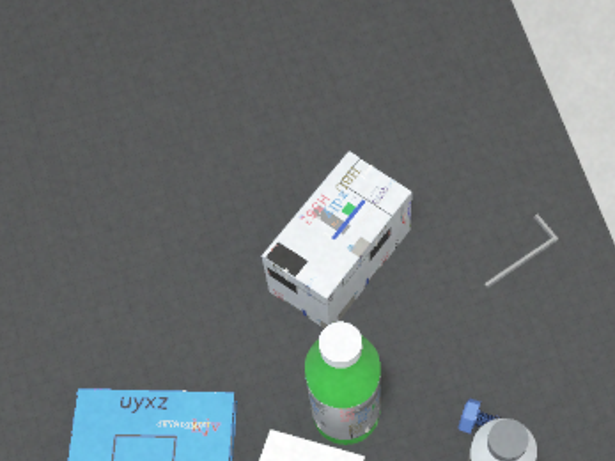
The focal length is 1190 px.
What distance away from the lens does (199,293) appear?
1.045m

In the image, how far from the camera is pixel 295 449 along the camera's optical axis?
945mm

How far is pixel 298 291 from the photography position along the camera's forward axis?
987 mm

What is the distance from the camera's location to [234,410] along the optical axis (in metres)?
0.997

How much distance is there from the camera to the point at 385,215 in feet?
3.224

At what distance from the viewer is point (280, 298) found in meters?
1.036

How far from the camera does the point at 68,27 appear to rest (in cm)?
116.9

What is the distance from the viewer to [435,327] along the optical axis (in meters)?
1.020

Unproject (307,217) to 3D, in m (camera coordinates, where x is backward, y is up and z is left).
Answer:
(-0.986, 0.011, 0.000)

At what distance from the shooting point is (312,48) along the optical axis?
1148 mm

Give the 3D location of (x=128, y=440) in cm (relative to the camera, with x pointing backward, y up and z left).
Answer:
(-96.9, -16.7, 14.1)
